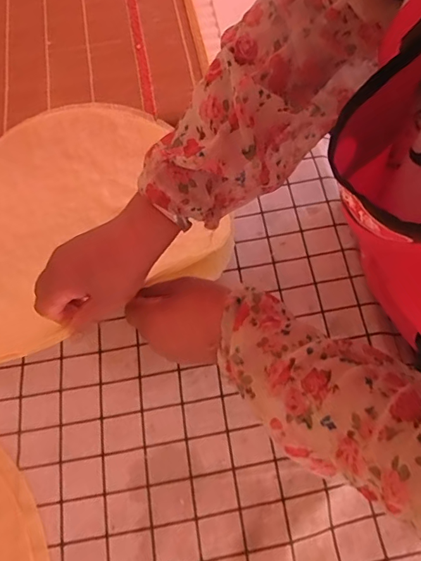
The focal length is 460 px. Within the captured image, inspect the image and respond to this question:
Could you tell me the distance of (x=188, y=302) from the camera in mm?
392

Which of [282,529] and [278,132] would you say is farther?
[282,529]

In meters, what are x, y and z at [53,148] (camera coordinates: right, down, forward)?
(-0.208, -0.177, 0.594)

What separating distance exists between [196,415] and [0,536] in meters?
0.21

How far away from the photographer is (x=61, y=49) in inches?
26.01

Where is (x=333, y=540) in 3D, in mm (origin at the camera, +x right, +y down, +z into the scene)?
(114, 235, 462)

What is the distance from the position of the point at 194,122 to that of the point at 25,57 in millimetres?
456

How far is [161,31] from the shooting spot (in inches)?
26.11

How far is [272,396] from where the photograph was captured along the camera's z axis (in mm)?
345

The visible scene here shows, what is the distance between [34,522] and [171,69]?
1.862 ft

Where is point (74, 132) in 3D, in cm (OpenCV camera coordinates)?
(-18.2, -20.0, 59.6)

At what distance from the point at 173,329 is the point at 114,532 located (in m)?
0.21

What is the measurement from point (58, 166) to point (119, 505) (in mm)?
399

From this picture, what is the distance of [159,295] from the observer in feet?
1.33

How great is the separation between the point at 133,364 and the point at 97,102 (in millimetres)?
357

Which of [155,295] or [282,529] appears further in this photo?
[282,529]

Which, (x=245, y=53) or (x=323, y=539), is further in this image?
(x=323, y=539)

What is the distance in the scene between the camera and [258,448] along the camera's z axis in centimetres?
48.6

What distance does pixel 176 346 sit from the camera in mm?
398

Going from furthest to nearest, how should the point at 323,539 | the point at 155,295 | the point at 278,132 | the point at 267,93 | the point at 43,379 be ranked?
the point at 43,379, the point at 323,539, the point at 155,295, the point at 278,132, the point at 267,93

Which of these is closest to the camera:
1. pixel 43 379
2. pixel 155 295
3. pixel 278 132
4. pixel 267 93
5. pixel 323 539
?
pixel 267 93

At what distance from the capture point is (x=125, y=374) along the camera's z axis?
1.684ft

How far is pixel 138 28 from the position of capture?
2.176 feet
